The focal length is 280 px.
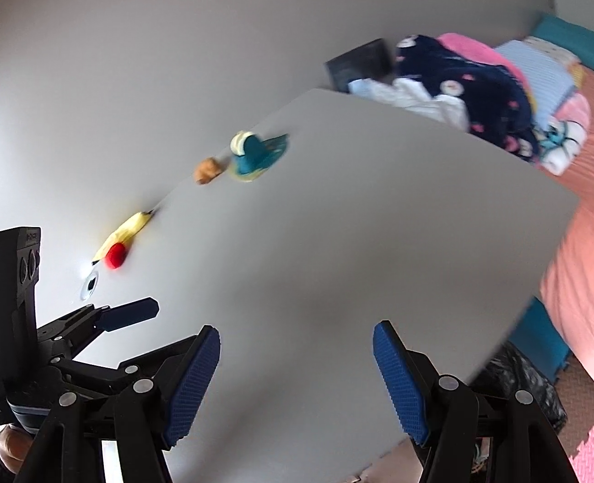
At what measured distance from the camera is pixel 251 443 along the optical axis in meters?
0.185

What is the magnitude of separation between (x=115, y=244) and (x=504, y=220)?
55.6cm

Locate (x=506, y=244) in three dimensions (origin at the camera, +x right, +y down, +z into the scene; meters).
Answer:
(0.186, 0.000, 0.200)

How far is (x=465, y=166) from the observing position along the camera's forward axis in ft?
0.866

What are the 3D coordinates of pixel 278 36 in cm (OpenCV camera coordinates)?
(-3.2, -38.0, 41.9)

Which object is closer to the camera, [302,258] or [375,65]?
[302,258]

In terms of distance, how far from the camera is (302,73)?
485 mm

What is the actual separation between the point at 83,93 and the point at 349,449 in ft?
1.836

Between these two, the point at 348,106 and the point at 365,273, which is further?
the point at 348,106

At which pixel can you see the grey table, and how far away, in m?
[364,233], 0.267 m

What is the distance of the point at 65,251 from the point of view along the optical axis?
41.0 centimetres

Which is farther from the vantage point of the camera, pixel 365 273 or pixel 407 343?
pixel 365 273

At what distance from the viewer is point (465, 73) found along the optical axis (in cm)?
39.2

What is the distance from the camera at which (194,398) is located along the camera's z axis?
79mm

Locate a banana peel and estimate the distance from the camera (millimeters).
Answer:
(126,231), 437 millimeters

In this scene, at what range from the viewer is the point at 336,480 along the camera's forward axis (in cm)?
14.8

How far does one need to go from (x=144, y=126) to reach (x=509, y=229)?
0.522 meters

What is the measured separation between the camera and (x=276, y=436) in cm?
18.4

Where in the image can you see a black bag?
(534,371)

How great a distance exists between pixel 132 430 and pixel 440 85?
61.1 centimetres
